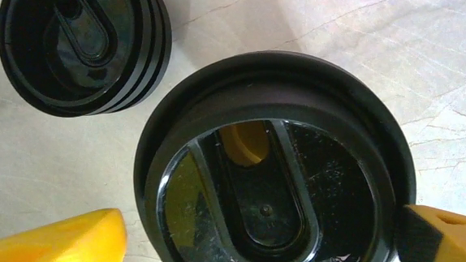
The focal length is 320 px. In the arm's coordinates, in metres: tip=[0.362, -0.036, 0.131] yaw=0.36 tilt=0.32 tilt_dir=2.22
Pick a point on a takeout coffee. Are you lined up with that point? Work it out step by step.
Takeout coffee: pixel (268, 201)
Where the gripper would land: (261, 222)
Gap right in the image ≈ 0.002 m
Gap up in the image ≈ 0.007 m
Image right, in the arm's axes = (cos(yaw), sin(yaw)) = (cos(0.36), sin(0.36)) = (0.936, 0.352)
Image up, in the arm's axes = (-sin(yaw), cos(yaw)) = (-0.352, 0.936)
Move = gap right × image right + gap up × image up = 0.002 × (0.936, 0.352) + 0.007 × (-0.352, 0.936) = (-0.001, 0.007) m
Target = tip + move = (0.362, -0.036) + (-0.001, 0.007) = (0.361, -0.029) m
Length of the move = √((-0.001)² + 0.007²) = 0.007 m
Lined up (within 0.02 m)? 0.007 < 0.02, so yes
